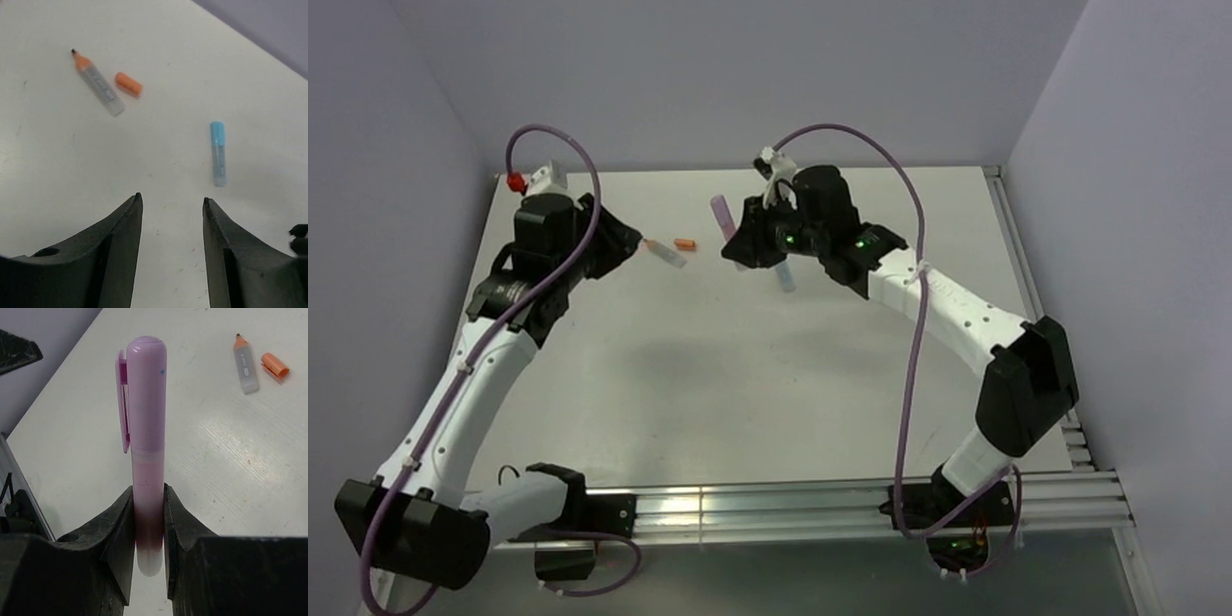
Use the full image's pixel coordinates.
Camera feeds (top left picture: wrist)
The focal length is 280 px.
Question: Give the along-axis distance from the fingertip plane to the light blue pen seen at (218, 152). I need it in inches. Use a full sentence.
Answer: For the fingertips to be even with the light blue pen seen at (218, 152), the arm must advance 10.3 inches.

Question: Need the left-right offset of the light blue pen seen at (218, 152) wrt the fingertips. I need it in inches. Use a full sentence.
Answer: The sideways correction needed to align the end effector with the light blue pen seen at (218, 152) is 2.5 inches right.

